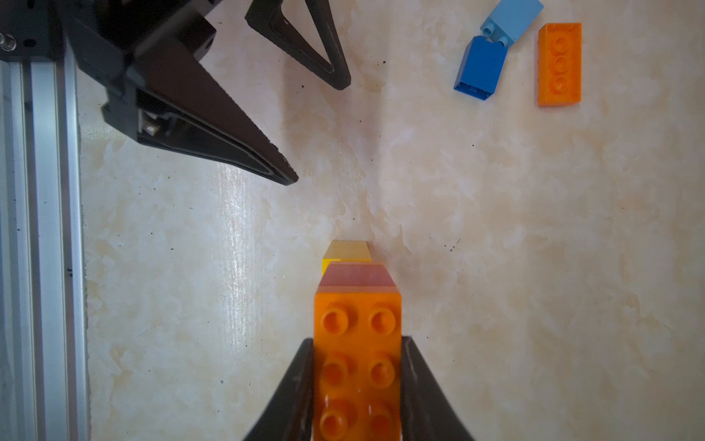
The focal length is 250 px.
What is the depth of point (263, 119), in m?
0.23
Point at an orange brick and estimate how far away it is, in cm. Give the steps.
Position in the image: (559, 35)
Edge pixels: (538, 64), (580, 64)
Size in pixels = 580 - 538 = 42 px
True size ~ 3.6 cm
Depth = focal length * true size / size in pixels = 250 * 3.6 / 42 = 21.4 cm
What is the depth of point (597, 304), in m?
0.24
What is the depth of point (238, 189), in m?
0.23
